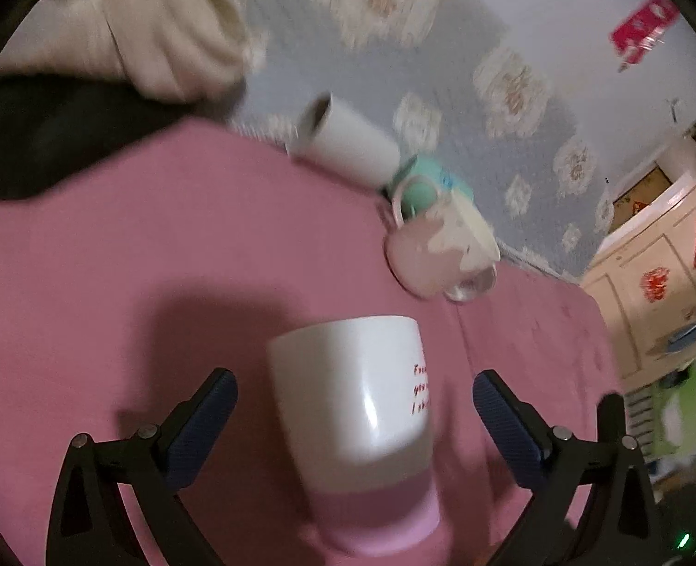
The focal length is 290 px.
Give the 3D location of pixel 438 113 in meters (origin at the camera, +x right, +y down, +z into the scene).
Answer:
(0.144, -0.273, 0.384)

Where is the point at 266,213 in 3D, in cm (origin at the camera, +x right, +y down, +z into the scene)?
(-6.5, -5.6, 21.9)

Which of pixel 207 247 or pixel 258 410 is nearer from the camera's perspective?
pixel 258 410

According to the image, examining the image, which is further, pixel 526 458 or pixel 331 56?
pixel 331 56

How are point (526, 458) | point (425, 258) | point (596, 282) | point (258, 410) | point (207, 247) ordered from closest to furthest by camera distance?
point (526, 458), point (258, 410), point (207, 247), point (425, 258), point (596, 282)

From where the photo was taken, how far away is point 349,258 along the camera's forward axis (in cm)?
25.5

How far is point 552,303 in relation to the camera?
53.4cm

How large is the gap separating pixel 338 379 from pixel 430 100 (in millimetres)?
441

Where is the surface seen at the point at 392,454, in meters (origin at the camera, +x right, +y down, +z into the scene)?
(0.017, 0.064, 0.092)

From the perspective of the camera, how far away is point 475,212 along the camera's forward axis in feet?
0.885

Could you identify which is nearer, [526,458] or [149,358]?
[526,458]

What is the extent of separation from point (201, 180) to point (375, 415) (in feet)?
0.680

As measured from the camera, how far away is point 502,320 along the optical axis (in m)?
0.377

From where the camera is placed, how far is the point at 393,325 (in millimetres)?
111

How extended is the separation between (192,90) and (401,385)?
280 mm

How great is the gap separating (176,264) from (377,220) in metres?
0.221

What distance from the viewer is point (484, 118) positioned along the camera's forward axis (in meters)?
0.395

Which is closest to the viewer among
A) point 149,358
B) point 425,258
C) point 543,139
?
point 149,358

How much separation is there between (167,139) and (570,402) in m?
0.667

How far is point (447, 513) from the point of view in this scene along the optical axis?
0.169 m

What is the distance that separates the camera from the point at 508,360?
13.15 inches

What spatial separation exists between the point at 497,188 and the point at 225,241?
0.512 metres

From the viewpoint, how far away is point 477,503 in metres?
0.190
